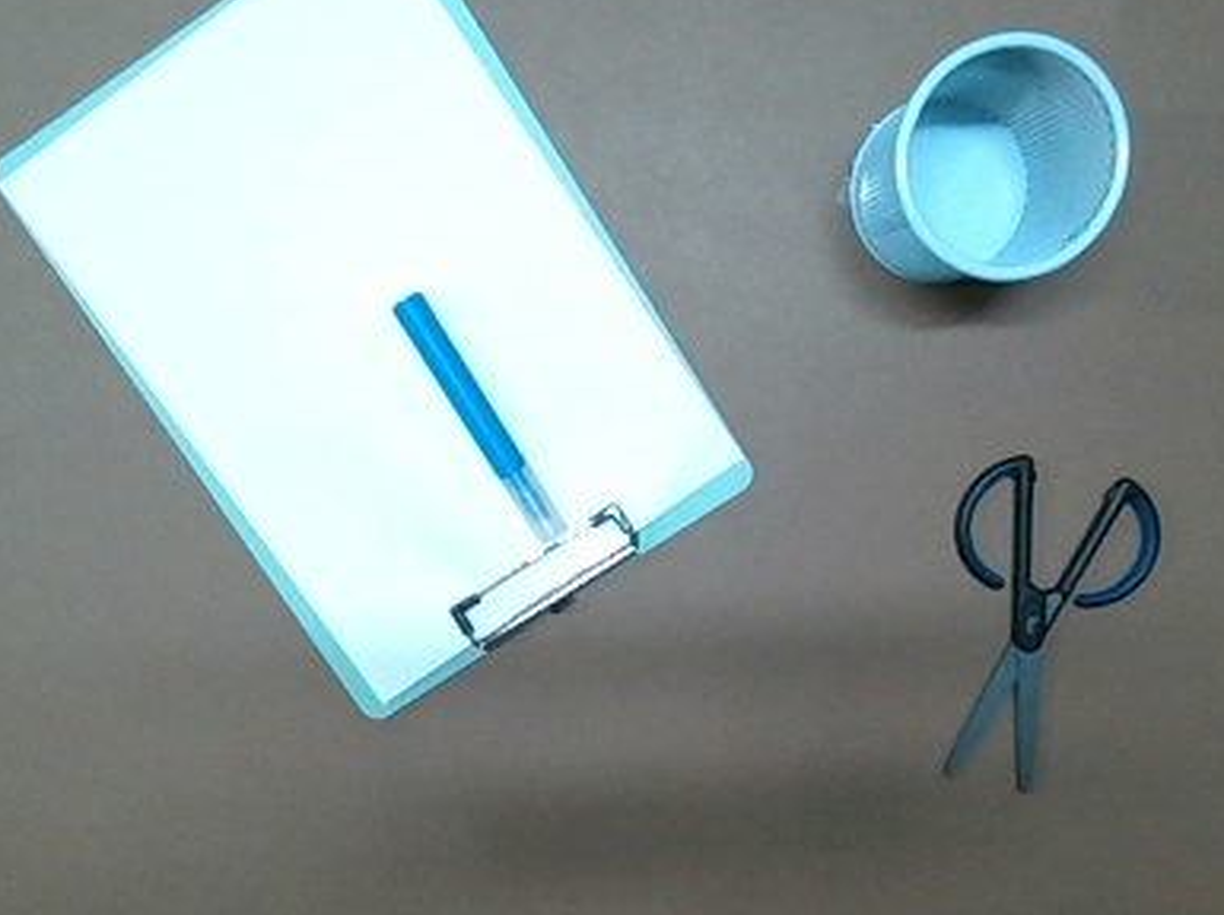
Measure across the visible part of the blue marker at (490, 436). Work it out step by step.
Actual size ~ 12.9 cm
Edge pixels: (405, 298), (554, 539)
Apparent size = sqrt((554 - 405)**2 + (539 - 298)**2) = 283 px
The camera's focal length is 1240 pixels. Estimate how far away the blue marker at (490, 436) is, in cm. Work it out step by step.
Distance = focal length * actual size / apparent size = 1240 * 12.9 / 283 = 56.5 cm
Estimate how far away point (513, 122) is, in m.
0.553
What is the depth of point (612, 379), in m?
0.572
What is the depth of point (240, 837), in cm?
61.5
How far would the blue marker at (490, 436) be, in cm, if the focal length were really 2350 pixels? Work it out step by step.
Distance = focal length * actual size / apparent size = 2350 * 12.9 / 283 = 107.1 cm
